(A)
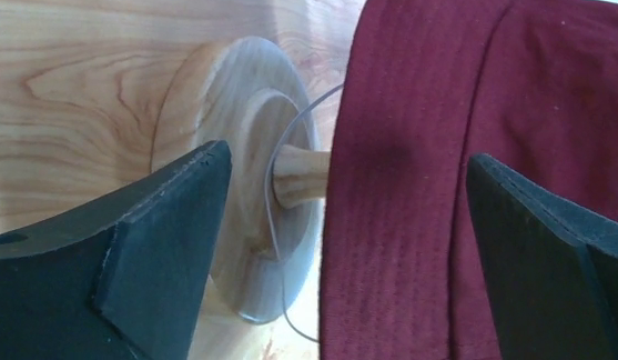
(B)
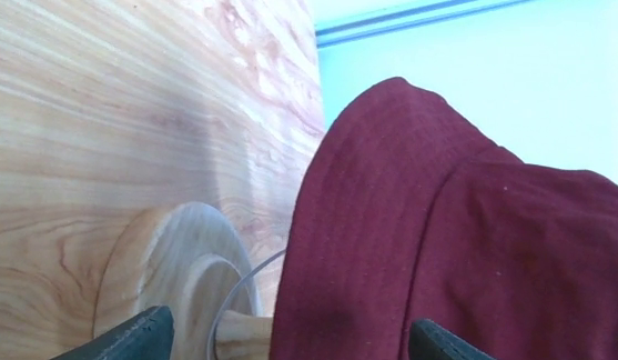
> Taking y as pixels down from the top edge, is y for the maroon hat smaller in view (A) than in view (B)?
Yes
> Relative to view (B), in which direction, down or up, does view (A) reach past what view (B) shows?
Down
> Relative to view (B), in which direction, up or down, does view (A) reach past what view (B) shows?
Down
